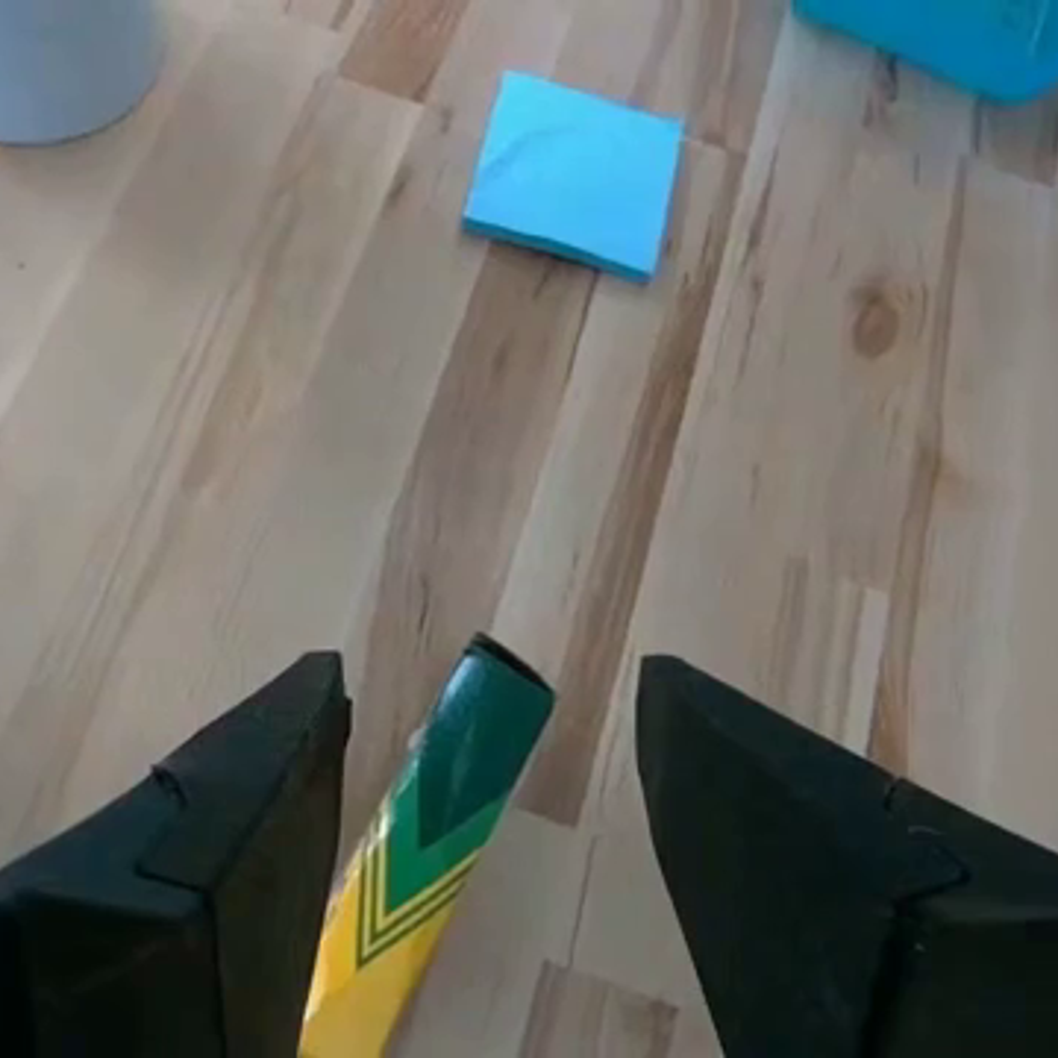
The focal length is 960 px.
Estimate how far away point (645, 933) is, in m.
0.298
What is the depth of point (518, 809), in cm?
30.5
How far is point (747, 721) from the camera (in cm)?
8.7
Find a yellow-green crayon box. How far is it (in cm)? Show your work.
Location: (430, 853)
Opposite edges: (364, 832), (464, 882)
Apparent size = sqrt((464 - 364)^2 + (882 - 832)^2) = 112 px
Actual size ≈ 2.7 cm
Distance from the camera = focal length * actual size / apparent size = 960 * 2.7 / 112 = 23.1 cm
